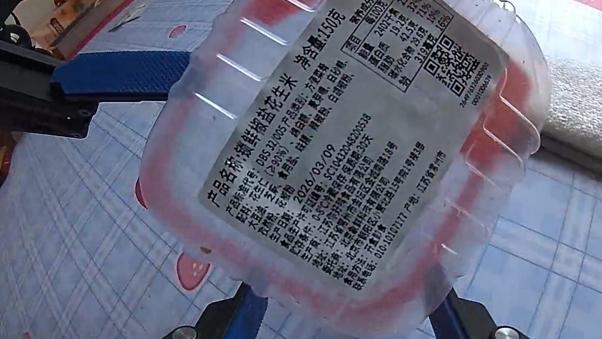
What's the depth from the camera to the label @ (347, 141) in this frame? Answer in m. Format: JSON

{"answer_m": 0.077}

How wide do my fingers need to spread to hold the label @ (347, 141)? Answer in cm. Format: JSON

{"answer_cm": 4.8}

